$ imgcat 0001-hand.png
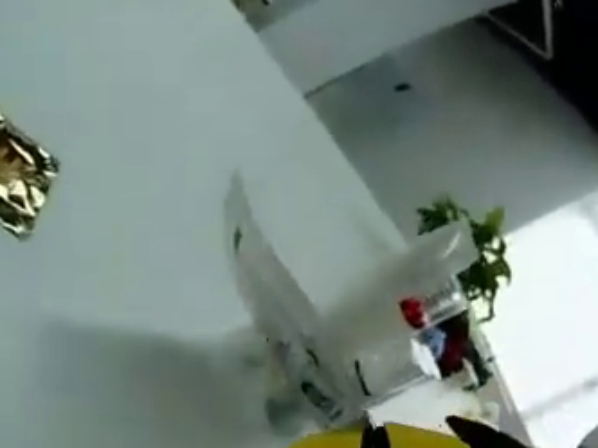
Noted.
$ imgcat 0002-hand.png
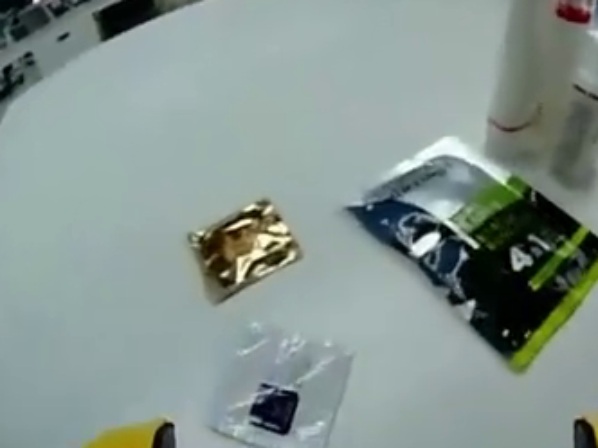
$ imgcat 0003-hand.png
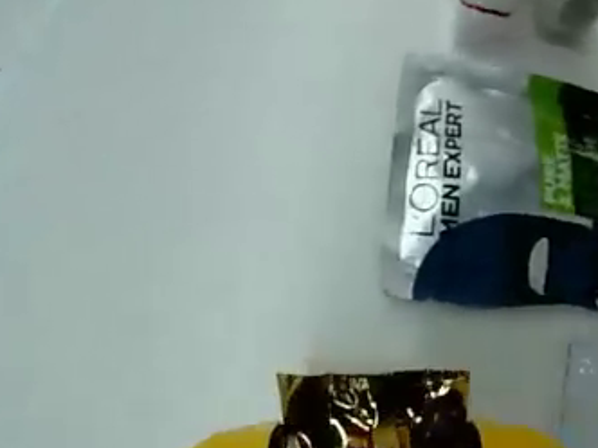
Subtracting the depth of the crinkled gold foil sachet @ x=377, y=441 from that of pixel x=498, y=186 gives 1.1 in.
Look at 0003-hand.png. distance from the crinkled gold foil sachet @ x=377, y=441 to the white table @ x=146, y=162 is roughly 6.2 in
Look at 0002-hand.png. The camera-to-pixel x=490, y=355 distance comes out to 6.6 in.
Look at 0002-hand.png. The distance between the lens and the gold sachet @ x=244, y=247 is 9.7 in.
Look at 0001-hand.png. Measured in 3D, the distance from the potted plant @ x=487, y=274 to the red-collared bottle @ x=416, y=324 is 33.2 in.
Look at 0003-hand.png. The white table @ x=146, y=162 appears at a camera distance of 6.9 in.
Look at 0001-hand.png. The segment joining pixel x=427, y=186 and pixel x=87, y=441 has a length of 109.2 in.
